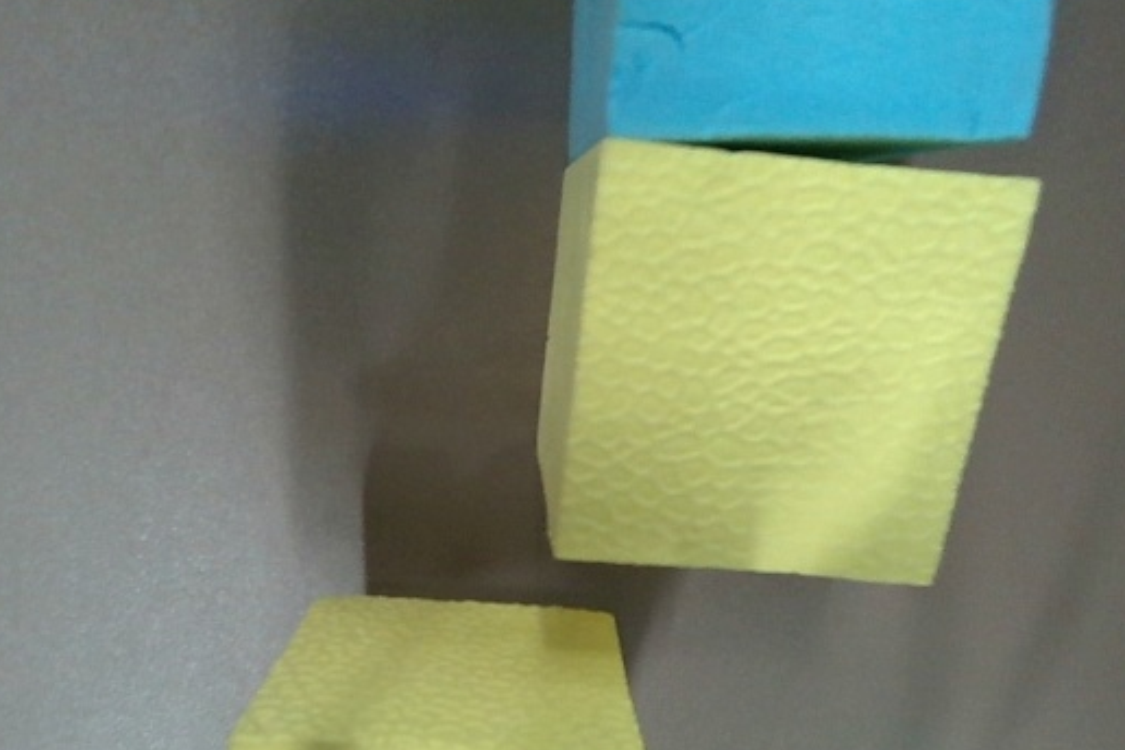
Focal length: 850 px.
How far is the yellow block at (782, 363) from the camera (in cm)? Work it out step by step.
Real span ≈ 5.8 cm
Opposite edges: (762, 569), (803, 159)
Span in the image = √((803 - 762)² + (569 - 159)²) = 412 px
Depth = focal length · real span / span in the image = 850 · 5.8 / 412 = 12.0 cm
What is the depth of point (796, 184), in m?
0.112
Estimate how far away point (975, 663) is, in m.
0.214
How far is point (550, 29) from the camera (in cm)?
15.8
